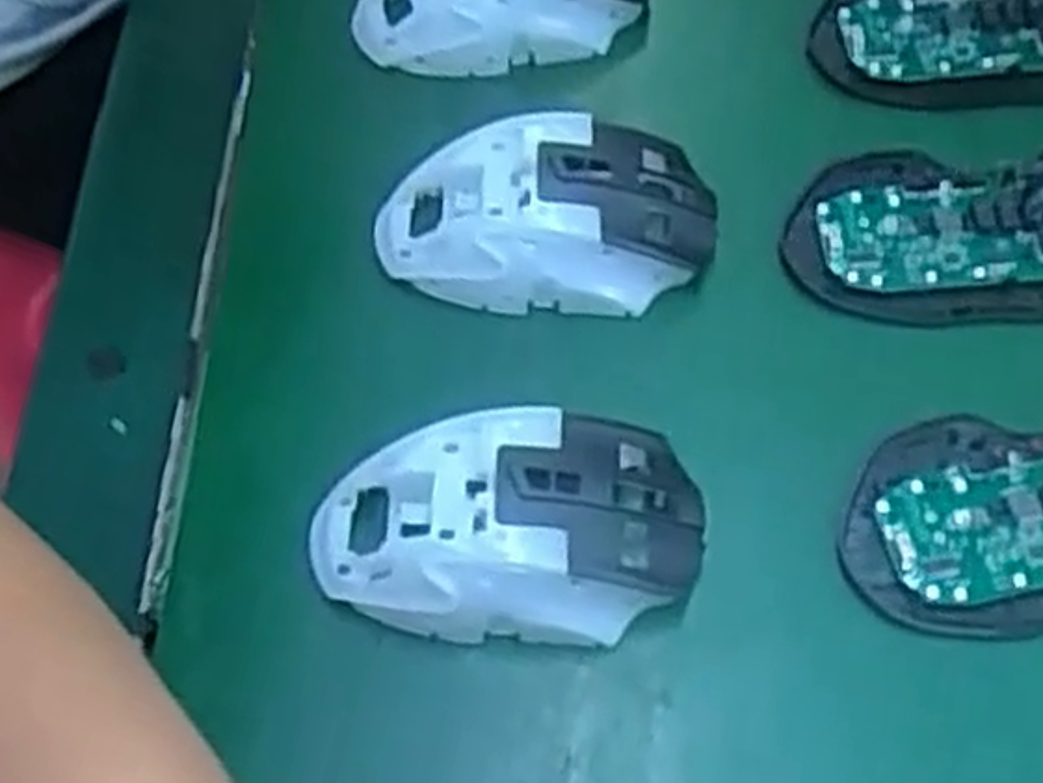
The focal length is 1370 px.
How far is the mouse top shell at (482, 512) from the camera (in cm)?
41.6
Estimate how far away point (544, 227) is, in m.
0.463
